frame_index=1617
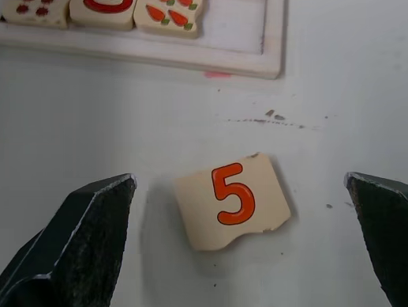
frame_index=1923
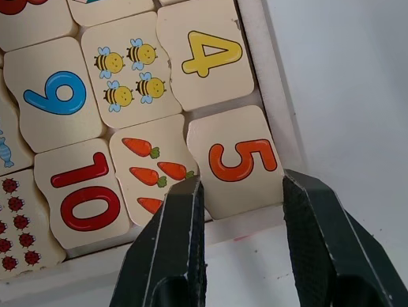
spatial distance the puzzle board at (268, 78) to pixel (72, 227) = 0.088 m
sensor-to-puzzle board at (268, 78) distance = 0.108 m
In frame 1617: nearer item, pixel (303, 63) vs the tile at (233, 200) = the tile at (233, 200)
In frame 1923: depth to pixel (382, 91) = 0.110 m
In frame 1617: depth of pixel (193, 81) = 0.128 m
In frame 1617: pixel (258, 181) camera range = 0.111 m
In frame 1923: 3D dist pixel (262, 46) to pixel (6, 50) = 0.089 m
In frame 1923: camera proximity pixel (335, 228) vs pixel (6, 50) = pixel (335, 228)
